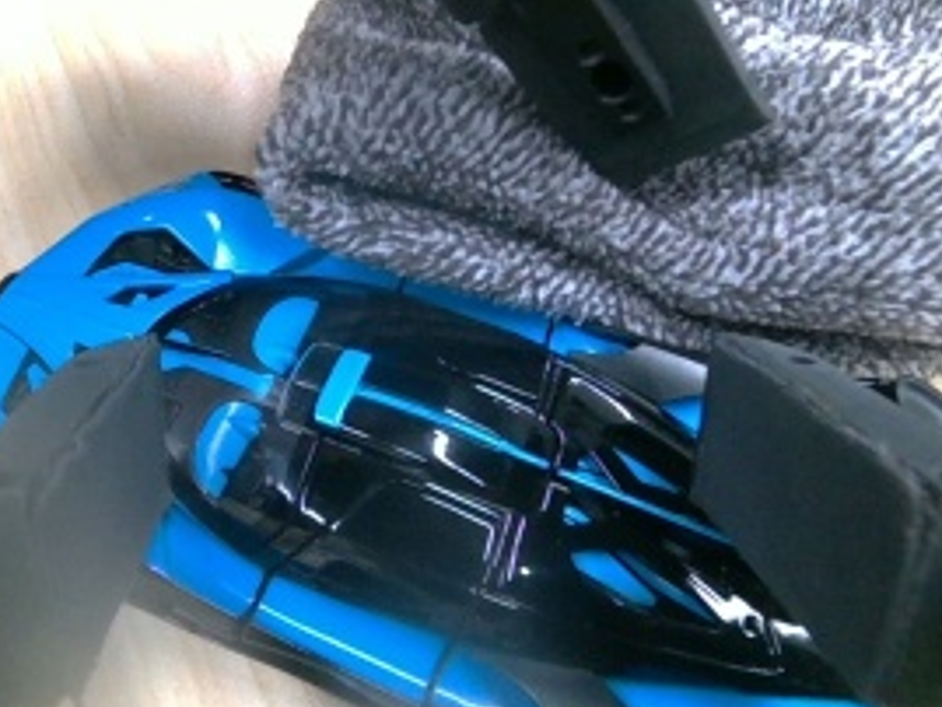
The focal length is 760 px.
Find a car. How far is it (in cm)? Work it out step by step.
Position in the image: (432, 537)
Opposite edges: (382, 699), (532, 317)
Apparent size = √((532 − 382)² + (699 − 317)²) = 410 px
Actual size ≈ 5.0 cm
Distance from the camera = focal length × actual size / apparent size = 760 × 5.0 / 410 = 9.3 cm
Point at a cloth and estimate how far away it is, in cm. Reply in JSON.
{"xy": [877, 236], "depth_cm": 10.9}
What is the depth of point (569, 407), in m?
0.093
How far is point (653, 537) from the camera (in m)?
0.086
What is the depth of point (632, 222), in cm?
11.3
